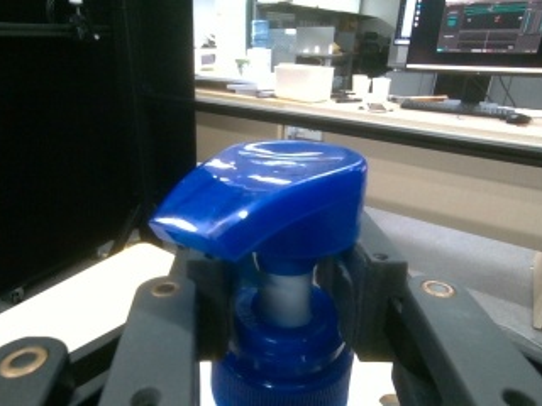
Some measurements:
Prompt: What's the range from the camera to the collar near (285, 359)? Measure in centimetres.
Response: It's roughly 7.8 centimetres from the lens.

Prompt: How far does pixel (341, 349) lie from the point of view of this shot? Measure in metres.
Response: Somewhere near 0.084 metres.

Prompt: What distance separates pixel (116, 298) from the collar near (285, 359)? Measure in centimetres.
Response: Looks like 58.8 centimetres.

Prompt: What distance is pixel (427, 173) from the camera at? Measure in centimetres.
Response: Its depth is about 148.2 centimetres.

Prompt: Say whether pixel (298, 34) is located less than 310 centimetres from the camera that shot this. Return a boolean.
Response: false

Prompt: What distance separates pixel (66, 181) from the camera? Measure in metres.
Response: 1.394 metres from the camera.

